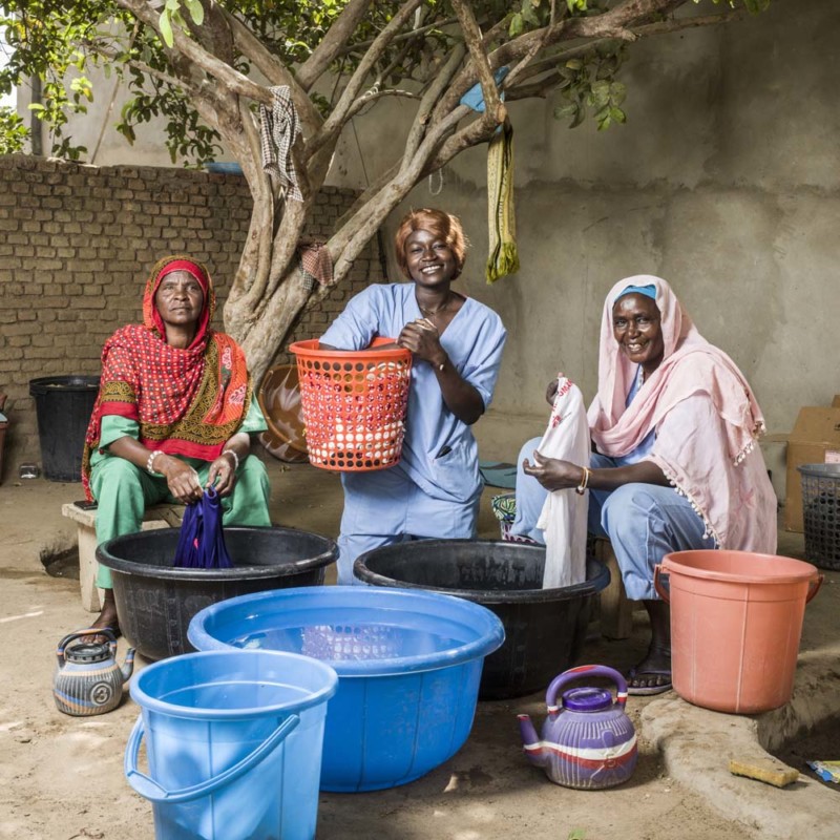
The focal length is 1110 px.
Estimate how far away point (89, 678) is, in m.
3.324
